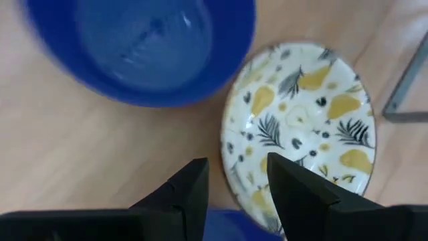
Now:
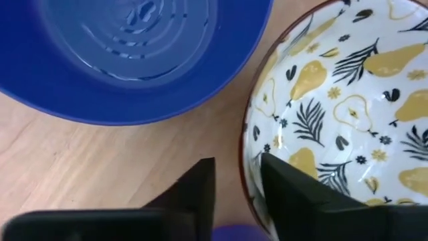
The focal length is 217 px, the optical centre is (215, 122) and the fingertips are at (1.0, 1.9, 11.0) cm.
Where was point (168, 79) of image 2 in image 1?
[161, 88]
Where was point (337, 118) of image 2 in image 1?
[289, 125]
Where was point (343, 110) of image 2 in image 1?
[292, 118]
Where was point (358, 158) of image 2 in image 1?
[311, 153]
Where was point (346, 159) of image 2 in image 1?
[303, 155]
